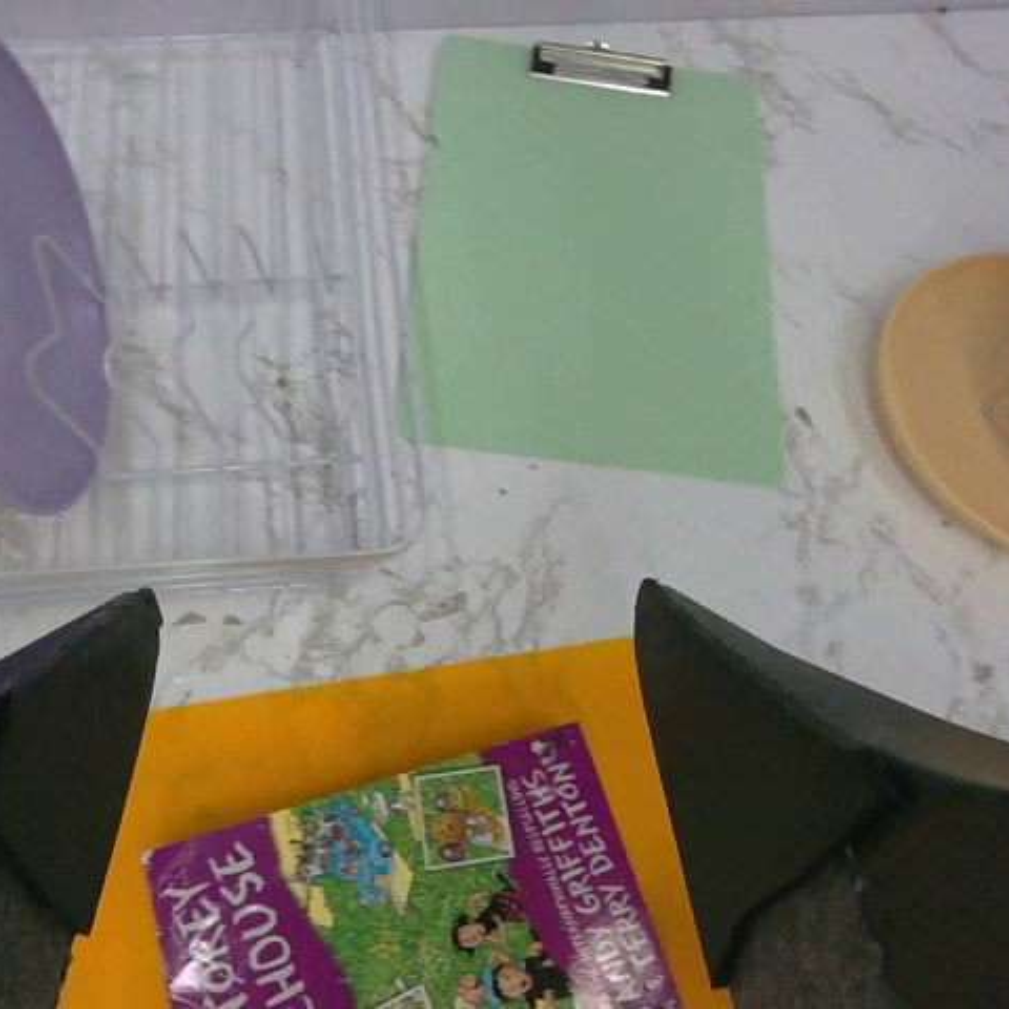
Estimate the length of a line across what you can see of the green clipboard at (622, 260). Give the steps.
True span ≈ 21.6 cm
Endpoints: (417, 244), (767, 272)
Span in the image = √((767 - 417)² + (272 - 244)²) = 351 px
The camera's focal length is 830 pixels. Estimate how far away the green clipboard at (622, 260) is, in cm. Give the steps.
Distance from the camera = focal length × true span / span in the image = 830 × 21.6 / 351 = 51.1 cm
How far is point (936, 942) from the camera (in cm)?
6.6
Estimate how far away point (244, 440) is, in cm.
44.0
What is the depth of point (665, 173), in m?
0.526
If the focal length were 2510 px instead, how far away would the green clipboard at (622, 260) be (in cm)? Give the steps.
Distance from the camera = focal length × true span / span in the image = 2510 × 21.6 / 351 = 154.5 cm
